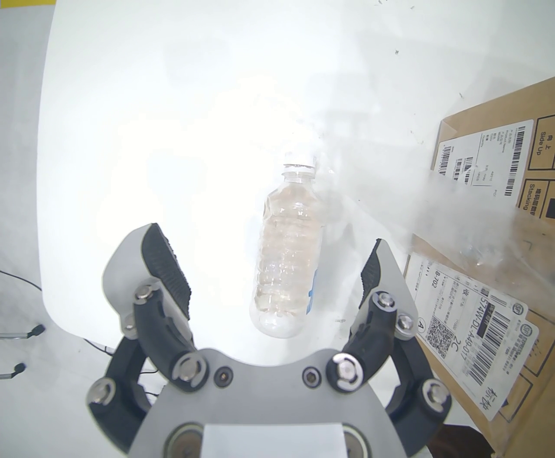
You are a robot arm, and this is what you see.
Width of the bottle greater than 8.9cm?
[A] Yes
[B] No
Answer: B
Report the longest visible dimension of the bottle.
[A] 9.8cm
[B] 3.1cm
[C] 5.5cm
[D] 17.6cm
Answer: D
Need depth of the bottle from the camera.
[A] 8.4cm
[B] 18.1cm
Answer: B
